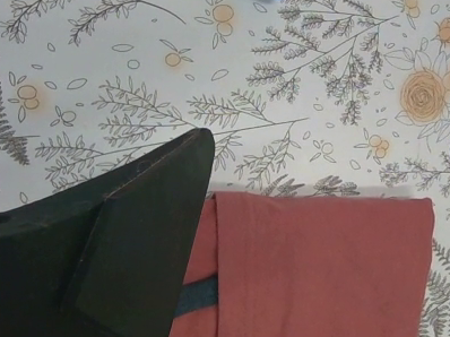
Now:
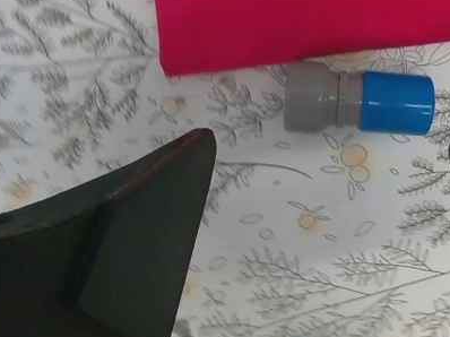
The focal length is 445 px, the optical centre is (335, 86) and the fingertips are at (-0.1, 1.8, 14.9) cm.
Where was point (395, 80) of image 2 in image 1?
out of view
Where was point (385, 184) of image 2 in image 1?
[243, 41]
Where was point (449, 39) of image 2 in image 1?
out of view
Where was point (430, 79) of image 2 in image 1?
out of view
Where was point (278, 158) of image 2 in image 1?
[160, 1]
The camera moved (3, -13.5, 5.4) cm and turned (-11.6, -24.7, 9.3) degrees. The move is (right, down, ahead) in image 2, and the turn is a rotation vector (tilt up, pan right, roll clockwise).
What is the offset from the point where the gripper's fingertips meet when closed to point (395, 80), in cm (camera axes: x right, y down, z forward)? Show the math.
In image 1: out of view, so can't triangulate
Depth by eye ≈ 19.1 cm
Right of the camera = (x - centre x) · depth / focal length = (395 - 335) · 19.1 / 445 = 2.6 cm
Down from the camera = (y - centre y) · depth / focal length = (80 - 86) · 19.1 / 445 = -0.3 cm
From the fingertips = (right, down, depth) - fingertips = (2.6, -0.3, 19.1) - (-0.1, 1.8, 14.9) = (2.7, -2.1, 4.2) cm
Between the fingers? no
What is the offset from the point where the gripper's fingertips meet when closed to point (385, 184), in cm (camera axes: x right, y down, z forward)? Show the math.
In image 1: (243, 41)
Lens distortion: small
Without the rotation = (243, 41) rotated by (11.6, 24.7, -9.3) degrees = (424, -54)
Shift in y = -54 - 184 = -238 px
Pixels from centre = -54 - 86 = -140 px
Depth = (focal length · move down - pixels from centre · move ahead) / shift = (445 · (-13.5) - (-140) · 5.4) / (-238) = (-6007.5 - (-756)) / (-238) = -5251.5 / (-238) = 22.1 cm
Right of the camera = (x - centre x) · depth / focal length = (385 - 335) · 22.1 / 445 = 2.5 cm
Down from the camera = (y - centre y) · depth / focal length = (184 - 86) · 22.1 / 445 = 4.9 cm
From the fingertips = (right, down, depth) - fingertips = (2.5, 4.9, 22.1) - (-0.1, 1.8, 14.9) = (2.6, 3.1, 7.2) cm
Between the fingers? no
